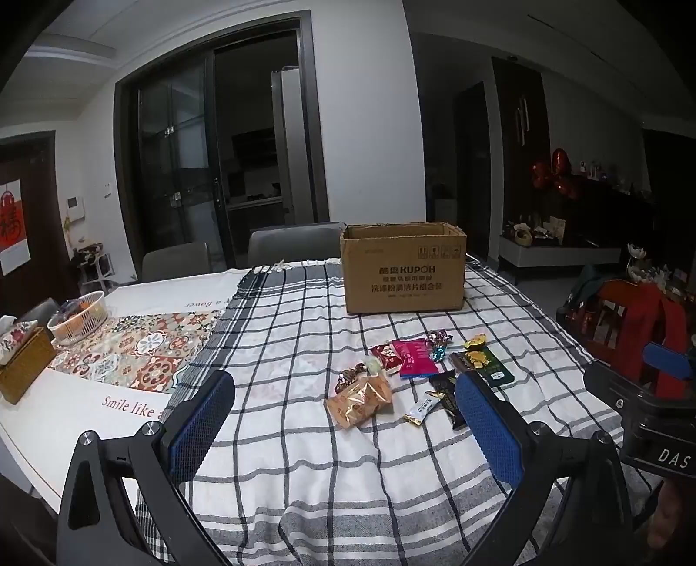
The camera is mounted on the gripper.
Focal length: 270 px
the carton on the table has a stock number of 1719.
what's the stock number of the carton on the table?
the carton's stock number is 1719.

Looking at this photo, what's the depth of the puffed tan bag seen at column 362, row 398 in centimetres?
Around 29.2 cm.

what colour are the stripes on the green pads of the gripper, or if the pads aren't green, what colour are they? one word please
blue

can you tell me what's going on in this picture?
a gripper with two jaws is facing a table covered in a checked cloth, with a small pile of wrapped snacks and a printed carton on it, in a dimly lit home.

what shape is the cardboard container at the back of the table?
it's a rectangular box.

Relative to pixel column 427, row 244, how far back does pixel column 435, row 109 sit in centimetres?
It's 246.5 cm farther away.

